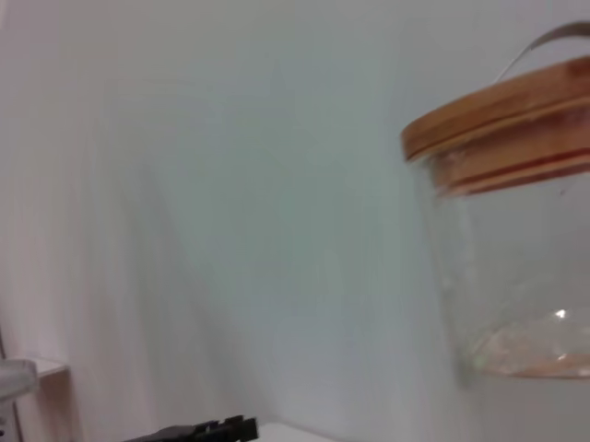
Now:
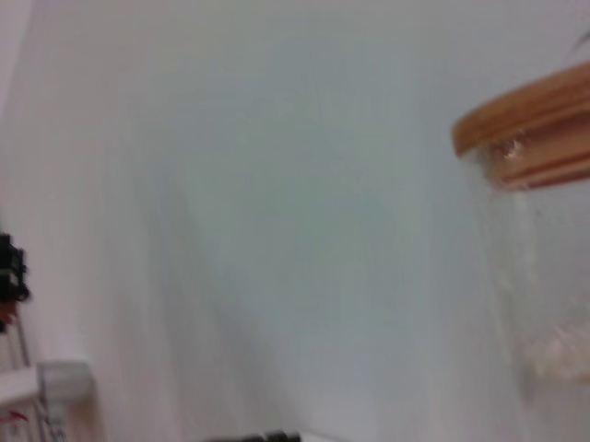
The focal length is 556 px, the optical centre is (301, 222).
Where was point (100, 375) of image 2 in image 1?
[75, 368]
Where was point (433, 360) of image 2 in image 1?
[398, 355]
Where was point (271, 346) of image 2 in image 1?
[243, 341]
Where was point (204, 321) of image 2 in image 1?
[177, 316]
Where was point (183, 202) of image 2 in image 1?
[156, 196]
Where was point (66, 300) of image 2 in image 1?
[40, 293]
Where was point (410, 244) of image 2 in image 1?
[377, 241]
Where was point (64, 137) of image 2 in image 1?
[37, 129]
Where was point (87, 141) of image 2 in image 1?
[59, 133]
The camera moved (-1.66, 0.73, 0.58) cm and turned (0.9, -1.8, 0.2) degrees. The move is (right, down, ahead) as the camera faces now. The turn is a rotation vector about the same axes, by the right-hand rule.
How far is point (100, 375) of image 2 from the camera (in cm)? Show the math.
Match in image 1: (75, 368)
Lens distortion: small
With the camera's turn undone = (75, 368) rotated by (-0.9, 1.8, -0.2) degrees = (95, 376)
Disparity in x = 95 - 100 = -5 px, too small to triangulate
Depth ≈ 154.4 cm
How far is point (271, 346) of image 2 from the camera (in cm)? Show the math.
Match in image 1: (243, 341)
Lens distortion: small
With the camera's turn undone = (243, 341) rotated by (-0.9, 1.8, -0.2) degrees = (261, 350)
Disparity in x = 261 - 271 = -10 px
Pixels from centre = 261 - 301 = -40 px
Depth = (focal length * move right - pixels from centre * move ahead) / disparity = (556 * (-1.66) - (-40) * 0.58) / (-10) = (-922.96 - (-23.2)) / (-10) = -899.76 / (-10) = 90.0 cm
